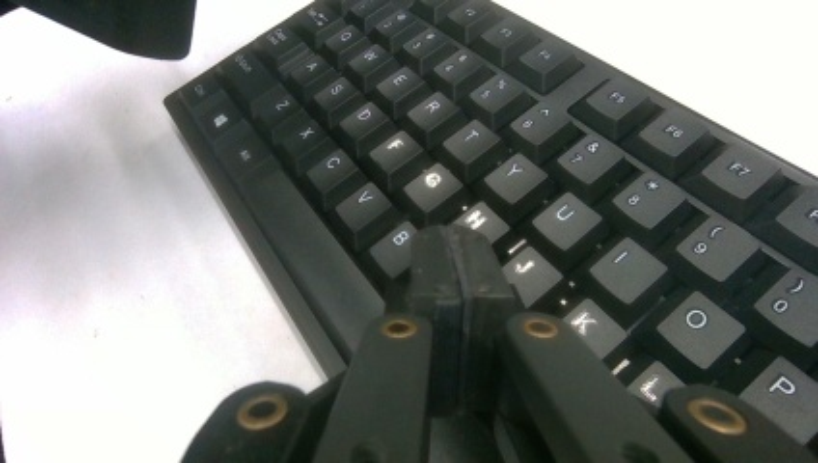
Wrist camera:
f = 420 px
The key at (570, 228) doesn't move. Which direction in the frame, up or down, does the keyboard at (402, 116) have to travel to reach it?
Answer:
down
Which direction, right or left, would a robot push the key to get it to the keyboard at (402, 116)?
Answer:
left
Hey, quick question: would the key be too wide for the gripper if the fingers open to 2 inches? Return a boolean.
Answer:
False
